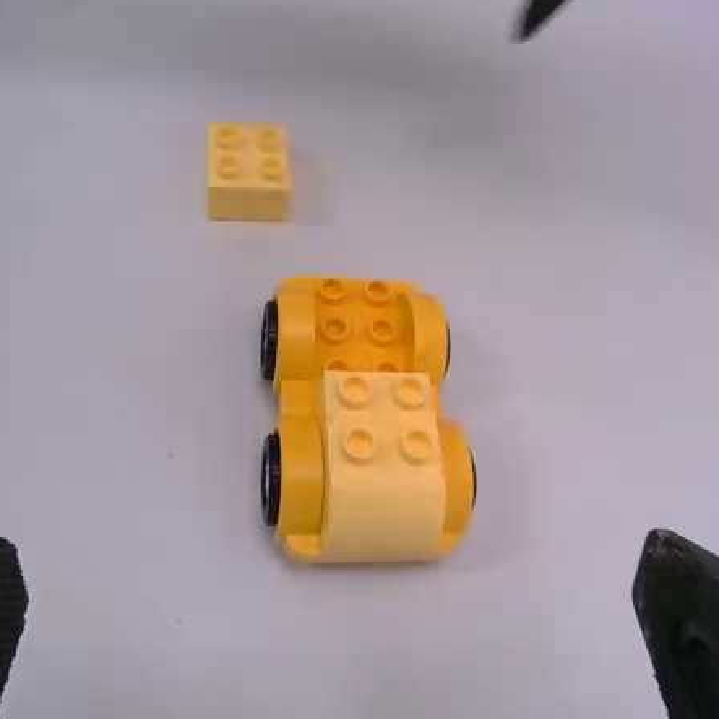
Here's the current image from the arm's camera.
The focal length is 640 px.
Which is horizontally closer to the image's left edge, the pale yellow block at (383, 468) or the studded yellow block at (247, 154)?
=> the studded yellow block
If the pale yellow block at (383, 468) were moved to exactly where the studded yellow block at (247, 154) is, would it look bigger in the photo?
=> no
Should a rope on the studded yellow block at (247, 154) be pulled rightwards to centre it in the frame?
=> yes
